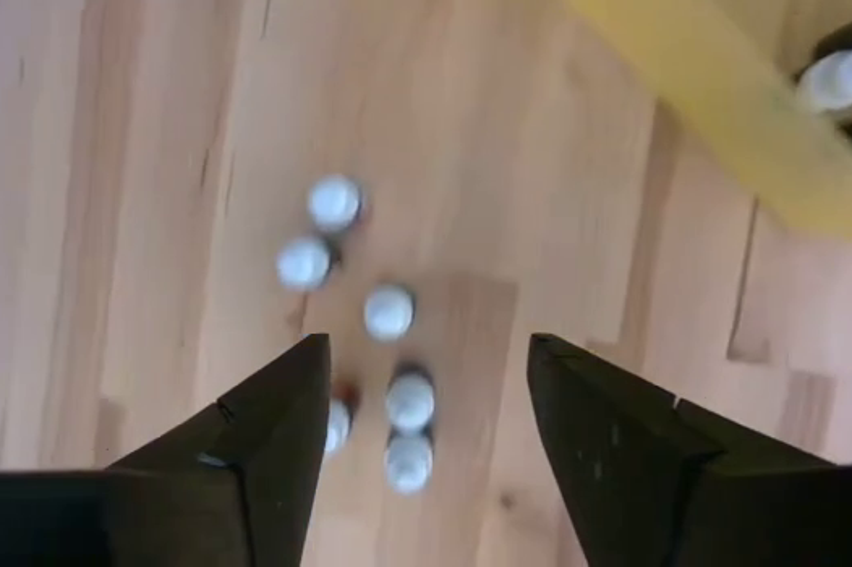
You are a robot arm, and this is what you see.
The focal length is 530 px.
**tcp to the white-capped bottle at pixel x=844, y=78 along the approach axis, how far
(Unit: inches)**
Around 3.3 inches forward.

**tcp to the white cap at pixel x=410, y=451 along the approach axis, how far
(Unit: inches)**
Around 2.4 inches forward.

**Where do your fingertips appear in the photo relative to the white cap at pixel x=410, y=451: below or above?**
The fingertips appear above the white cap at pixel x=410, y=451 in the photo.

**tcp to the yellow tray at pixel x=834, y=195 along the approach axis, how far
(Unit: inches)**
Around 4.4 inches forward.

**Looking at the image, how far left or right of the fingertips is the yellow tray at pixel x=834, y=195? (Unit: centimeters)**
Estimate: 16.7 centimeters to the right.

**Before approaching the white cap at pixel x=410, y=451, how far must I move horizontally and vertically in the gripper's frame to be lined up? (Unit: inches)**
The gripper should go 0.1 inches to the left and 2.8 inches down.

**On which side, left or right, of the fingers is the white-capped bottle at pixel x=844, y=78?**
I'd say right.

